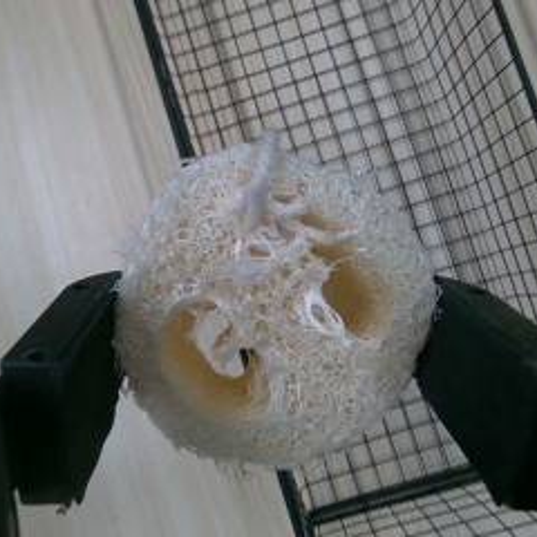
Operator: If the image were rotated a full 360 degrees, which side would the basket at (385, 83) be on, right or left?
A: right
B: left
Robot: A: right
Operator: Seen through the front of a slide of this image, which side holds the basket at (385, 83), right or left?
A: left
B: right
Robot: B: right
